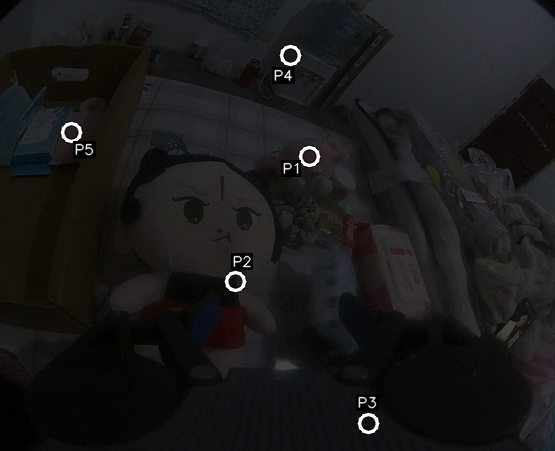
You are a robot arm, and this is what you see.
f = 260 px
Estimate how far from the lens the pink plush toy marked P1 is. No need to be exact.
37 cm
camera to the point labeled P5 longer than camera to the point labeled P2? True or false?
true
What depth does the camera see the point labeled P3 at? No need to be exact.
4 cm
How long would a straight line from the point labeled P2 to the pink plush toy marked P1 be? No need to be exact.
23 cm
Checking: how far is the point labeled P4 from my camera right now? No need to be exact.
136 cm
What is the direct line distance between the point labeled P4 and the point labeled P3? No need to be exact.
178 cm
